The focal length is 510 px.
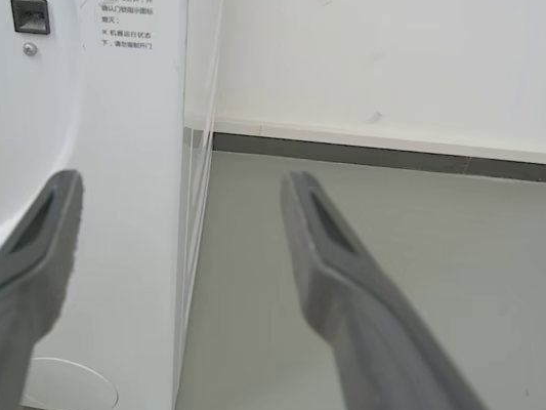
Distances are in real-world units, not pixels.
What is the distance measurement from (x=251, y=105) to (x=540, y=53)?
1.595ft

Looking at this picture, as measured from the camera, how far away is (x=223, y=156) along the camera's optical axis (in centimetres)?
101.7

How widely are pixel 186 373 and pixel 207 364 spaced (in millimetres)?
29

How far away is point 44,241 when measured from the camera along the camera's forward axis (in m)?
0.083

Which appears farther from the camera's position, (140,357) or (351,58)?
(351,58)

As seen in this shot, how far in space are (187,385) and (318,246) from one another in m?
0.593

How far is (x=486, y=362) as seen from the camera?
0.730m

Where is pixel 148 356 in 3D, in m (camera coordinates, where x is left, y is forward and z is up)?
(0.117, 0.471, -0.141)

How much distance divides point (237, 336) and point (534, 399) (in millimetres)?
367

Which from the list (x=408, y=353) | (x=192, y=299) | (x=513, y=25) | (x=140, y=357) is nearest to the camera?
(x=408, y=353)

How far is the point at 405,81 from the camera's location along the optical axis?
932 mm

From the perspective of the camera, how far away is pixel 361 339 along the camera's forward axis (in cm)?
8.2

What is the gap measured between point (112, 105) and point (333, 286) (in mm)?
244

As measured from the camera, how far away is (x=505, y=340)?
761mm

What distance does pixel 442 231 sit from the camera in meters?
0.923

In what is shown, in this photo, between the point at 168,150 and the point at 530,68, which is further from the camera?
the point at 530,68

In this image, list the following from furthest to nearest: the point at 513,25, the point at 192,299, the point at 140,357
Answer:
the point at 513,25
the point at 192,299
the point at 140,357

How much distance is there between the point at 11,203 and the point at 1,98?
9.6cm

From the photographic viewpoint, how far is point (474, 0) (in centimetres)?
83.9

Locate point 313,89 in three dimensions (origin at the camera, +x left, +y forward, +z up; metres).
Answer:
(-0.074, 0.946, 0.215)

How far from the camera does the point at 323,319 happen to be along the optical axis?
94 mm

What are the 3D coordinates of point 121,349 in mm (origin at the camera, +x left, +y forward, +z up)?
(140, 464, -134)

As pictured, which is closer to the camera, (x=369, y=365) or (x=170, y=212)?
(x=369, y=365)
